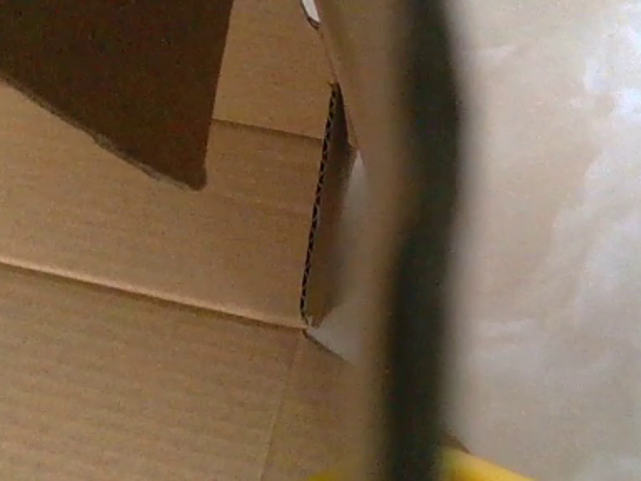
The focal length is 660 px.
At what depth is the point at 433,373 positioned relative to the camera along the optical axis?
0.154m

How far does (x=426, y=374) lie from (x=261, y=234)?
0.184ft

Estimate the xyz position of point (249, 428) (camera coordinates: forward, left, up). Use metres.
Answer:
(0.161, 0.016, -0.045)

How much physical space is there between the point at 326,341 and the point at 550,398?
0.180 feet

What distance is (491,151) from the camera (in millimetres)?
169

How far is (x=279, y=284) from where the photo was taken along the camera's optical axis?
6.69 inches

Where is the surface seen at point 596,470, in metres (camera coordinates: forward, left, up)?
(0.138, -0.061, -0.051)

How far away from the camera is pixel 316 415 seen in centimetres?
15.8

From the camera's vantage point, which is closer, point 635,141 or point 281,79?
point 635,141

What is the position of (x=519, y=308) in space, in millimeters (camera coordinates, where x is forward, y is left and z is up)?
(154, -48, -16)

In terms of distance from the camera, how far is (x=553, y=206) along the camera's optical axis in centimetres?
16.0

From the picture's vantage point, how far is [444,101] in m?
0.177

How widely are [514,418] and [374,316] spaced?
1.60 inches

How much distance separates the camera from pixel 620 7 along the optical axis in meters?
0.174

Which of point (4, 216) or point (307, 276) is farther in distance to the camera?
point (4, 216)

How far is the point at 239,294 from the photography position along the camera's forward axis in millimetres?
172

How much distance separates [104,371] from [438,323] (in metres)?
0.085

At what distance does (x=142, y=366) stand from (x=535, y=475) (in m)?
0.099

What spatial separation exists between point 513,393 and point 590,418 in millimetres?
18

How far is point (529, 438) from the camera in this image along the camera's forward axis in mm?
144
